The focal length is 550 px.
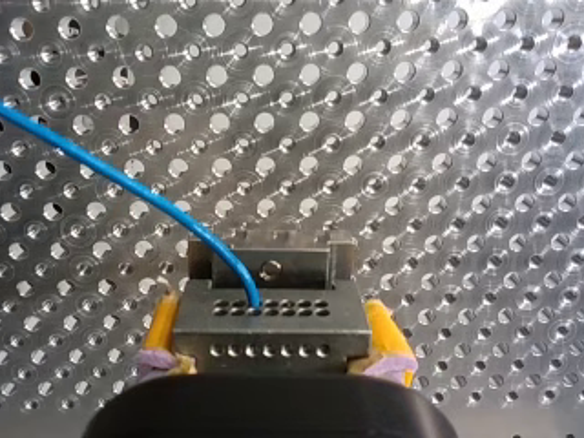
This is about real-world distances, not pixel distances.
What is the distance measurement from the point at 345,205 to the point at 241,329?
15.2 centimetres

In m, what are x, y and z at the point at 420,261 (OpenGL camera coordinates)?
(0.063, -0.021, -0.271)

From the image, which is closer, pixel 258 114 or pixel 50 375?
pixel 258 114

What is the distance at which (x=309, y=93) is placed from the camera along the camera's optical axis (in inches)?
9.49

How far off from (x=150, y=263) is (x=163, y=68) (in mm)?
92

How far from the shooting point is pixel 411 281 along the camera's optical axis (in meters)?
0.28

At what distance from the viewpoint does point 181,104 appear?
0.787ft

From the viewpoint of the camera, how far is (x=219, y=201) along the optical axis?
25.6 cm

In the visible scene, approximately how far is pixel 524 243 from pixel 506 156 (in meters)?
0.05

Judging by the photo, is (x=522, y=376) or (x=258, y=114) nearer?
(x=258, y=114)

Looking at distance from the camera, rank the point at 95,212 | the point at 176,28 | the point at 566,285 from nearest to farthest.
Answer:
1. the point at 176,28
2. the point at 95,212
3. the point at 566,285

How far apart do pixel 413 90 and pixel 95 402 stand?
226 mm

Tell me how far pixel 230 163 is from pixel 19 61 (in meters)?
0.10

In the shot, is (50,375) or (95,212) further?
(50,375)

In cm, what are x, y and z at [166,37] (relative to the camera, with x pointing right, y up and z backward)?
(-5.2, 7.6, -23.0)

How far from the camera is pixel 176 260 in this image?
0.27 meters

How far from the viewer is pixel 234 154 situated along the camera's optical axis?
0.814ft

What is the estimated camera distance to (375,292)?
276 mm

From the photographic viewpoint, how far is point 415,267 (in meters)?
0.27

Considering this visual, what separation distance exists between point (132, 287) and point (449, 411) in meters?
0.18

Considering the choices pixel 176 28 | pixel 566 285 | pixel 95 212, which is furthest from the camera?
pixel 566 285

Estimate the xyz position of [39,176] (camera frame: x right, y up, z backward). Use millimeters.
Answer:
(-115, 20, -247)

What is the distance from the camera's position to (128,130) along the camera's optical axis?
0.24 metres
